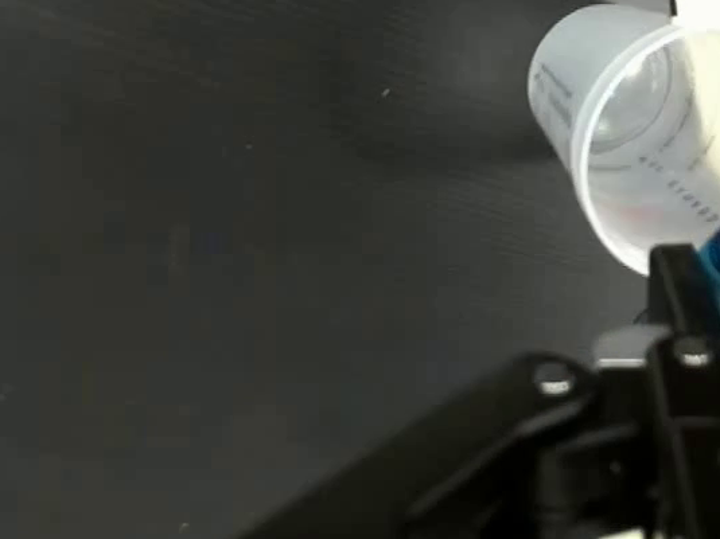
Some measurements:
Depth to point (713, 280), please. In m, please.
0.150 metres.
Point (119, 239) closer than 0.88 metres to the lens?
Yes.
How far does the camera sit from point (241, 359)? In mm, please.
452 millimetres.
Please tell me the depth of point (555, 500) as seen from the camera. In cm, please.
12.1 centimetres.
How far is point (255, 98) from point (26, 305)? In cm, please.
12.5 centimetres.
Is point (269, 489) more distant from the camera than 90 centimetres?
No.
